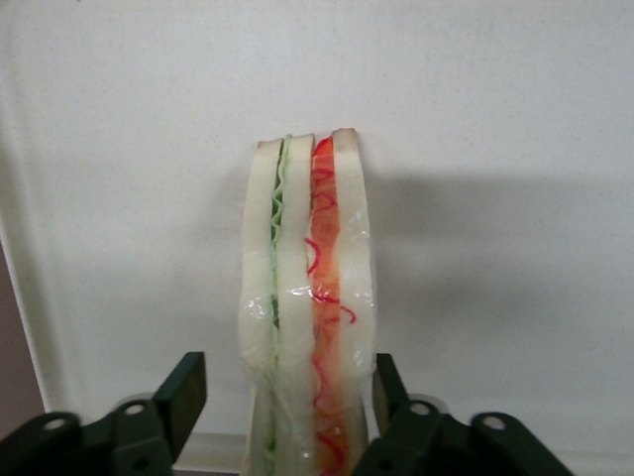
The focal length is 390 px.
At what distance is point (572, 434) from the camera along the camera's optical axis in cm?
22.5

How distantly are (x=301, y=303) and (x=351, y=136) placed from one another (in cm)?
8.4

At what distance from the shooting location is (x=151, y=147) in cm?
18.4

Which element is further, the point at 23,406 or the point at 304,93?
the point at 23,406

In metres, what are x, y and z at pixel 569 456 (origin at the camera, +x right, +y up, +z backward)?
(0.150, -0.128, -0.230)

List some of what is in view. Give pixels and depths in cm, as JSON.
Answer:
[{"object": "sandwich", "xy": [309, 307], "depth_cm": 12.7}]

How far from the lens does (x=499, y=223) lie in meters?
0.187

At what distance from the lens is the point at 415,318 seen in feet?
0.672

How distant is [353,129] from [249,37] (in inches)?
2.38

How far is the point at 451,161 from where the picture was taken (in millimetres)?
179

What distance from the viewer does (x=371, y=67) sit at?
16.8cm

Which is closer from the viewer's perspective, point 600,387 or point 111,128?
point 111,128

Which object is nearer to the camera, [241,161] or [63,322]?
[241,161]

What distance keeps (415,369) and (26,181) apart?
22.6 centimetres

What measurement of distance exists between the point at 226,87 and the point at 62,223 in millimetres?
112

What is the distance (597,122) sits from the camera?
0.171 meters

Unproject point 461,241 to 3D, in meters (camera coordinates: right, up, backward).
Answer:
(0.070, 0.001, -0.191)

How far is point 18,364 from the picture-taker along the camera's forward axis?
0.231 meters
